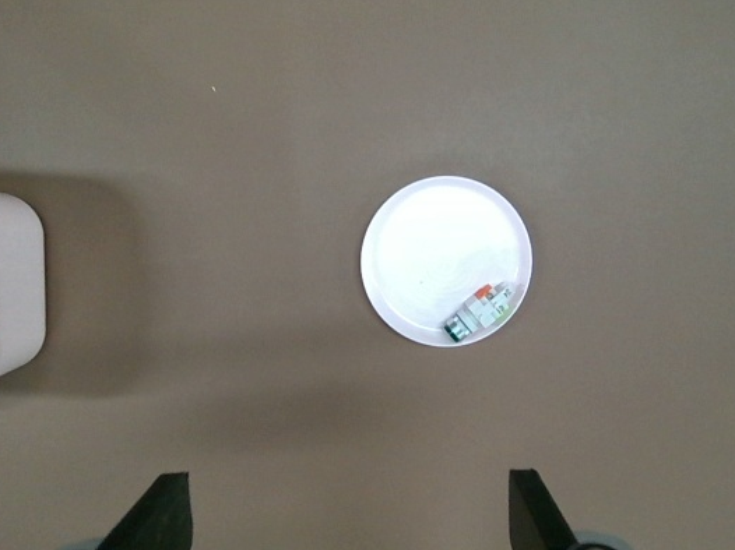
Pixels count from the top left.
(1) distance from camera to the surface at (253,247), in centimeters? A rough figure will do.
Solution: The surface at (253,247) sits about 62 cm away.
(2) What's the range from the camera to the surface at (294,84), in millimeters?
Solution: About 599 mm from the camera.
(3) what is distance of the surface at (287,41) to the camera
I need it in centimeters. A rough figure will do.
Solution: Somewhere near 60 cm.
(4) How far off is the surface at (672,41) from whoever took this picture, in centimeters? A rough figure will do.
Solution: It's about 57 cm away.
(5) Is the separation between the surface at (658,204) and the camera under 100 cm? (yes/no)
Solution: yes
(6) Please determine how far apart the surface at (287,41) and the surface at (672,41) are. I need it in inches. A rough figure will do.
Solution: Looks like 16 in.
